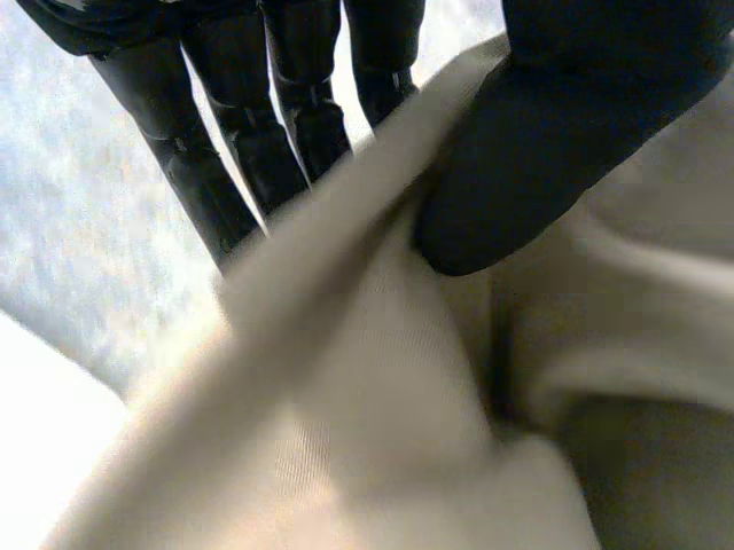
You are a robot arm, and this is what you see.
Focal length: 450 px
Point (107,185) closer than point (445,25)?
yes
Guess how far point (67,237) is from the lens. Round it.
approx. 44 centimetres
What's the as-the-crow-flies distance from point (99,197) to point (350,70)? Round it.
approx. 29 centimetres
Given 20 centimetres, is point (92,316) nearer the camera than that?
no
